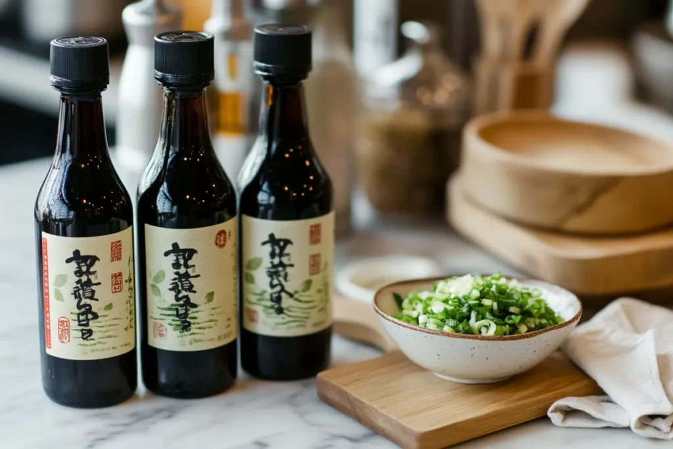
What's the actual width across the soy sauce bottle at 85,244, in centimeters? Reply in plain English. The physical width of the soy sauce bottle at 85,244 comes out to 5.3 cm.
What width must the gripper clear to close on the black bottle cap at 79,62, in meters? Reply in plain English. The black bottle cap at 79,62 has a width of 0.033 m.
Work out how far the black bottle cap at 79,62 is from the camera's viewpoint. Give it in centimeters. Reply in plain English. The z-distance from the camera to the black bottle cap at 79,62 is 80.1 cm.
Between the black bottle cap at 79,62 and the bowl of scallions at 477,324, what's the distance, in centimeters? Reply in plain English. The real-world distance between the black bottle cap at 79,62 and the bowl of scallions at 477,324 is approximately 26.9 cm.
